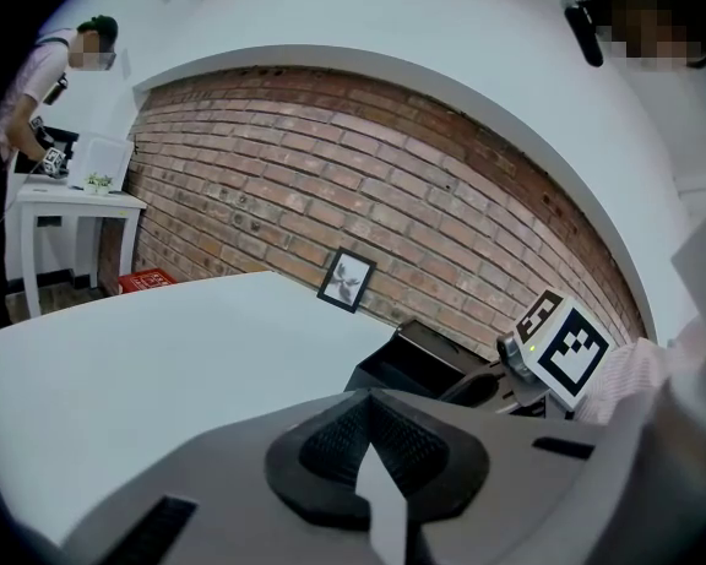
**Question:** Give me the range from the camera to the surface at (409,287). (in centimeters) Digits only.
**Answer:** 50.5

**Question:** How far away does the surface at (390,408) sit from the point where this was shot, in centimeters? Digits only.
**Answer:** 8.1

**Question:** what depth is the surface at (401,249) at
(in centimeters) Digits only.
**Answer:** 49.5

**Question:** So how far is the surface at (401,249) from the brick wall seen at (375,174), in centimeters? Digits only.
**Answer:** 22.5

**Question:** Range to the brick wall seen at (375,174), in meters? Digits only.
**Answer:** 0.480

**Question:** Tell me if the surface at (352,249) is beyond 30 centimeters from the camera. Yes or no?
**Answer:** Yes.

